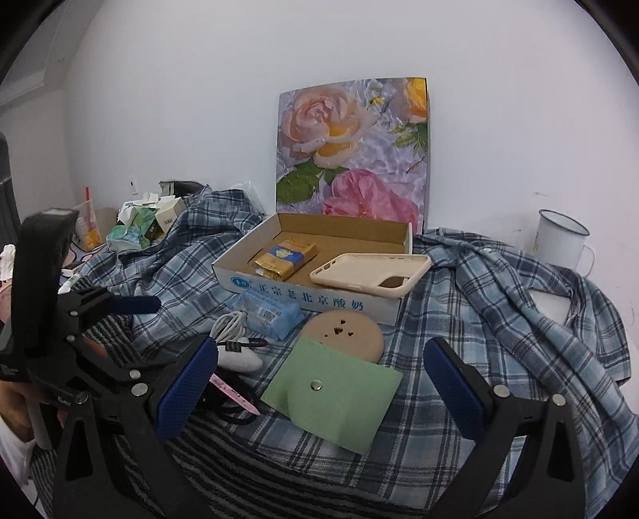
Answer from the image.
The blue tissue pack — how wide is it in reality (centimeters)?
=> 3.9 cm
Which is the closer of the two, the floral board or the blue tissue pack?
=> the blue tissue pack
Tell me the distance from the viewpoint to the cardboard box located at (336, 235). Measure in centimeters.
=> 41.5 cm
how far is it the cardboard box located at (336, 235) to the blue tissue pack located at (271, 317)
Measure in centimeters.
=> 22.2 cm
